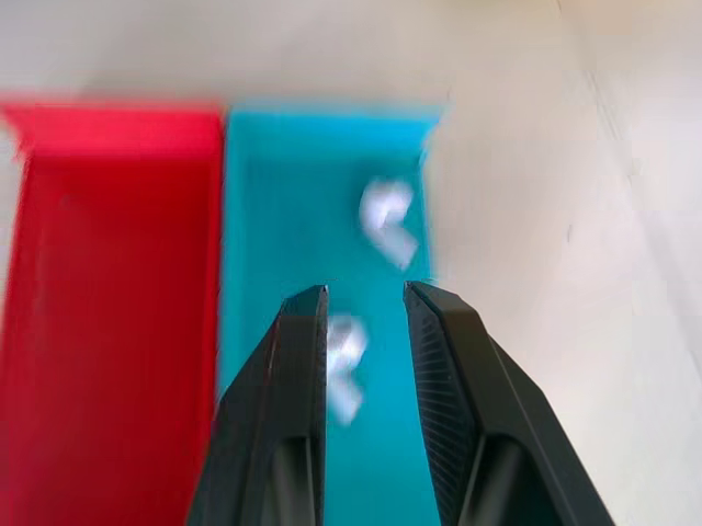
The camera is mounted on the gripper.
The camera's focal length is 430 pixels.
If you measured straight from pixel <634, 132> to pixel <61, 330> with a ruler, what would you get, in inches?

13.1 inches.

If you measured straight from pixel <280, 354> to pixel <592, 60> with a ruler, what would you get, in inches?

11.8 inches.

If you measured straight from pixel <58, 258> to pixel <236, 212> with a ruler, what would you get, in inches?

3.4 inches.

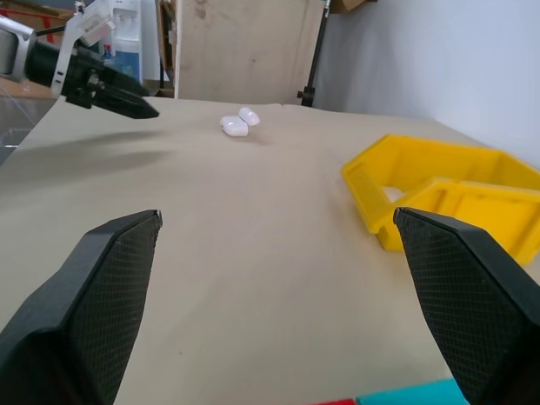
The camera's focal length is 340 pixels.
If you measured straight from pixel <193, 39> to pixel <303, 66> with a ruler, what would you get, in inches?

12.5 inches.

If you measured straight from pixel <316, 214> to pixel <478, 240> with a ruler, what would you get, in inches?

11.5 inches.

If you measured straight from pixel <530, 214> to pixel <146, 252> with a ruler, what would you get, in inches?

13.0 inches.

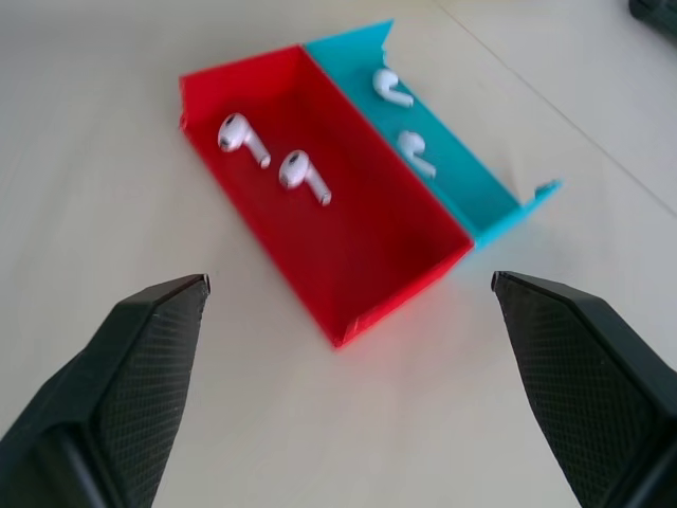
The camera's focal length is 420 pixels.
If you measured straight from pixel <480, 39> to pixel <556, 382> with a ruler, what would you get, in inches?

17.3 inches.

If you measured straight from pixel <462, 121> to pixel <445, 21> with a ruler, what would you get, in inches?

5.8 inches.

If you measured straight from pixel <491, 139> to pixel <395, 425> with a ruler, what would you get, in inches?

9.9 inches.

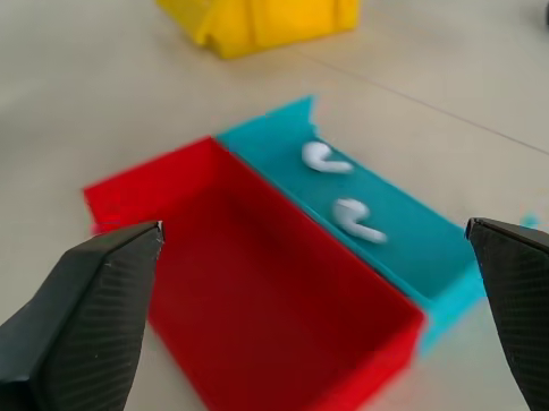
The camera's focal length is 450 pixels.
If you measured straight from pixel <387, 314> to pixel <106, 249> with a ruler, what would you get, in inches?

5.1 inches.

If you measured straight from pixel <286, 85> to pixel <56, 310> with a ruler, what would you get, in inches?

13.6 inches.

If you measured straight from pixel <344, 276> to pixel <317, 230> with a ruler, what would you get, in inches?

0.9 inches.

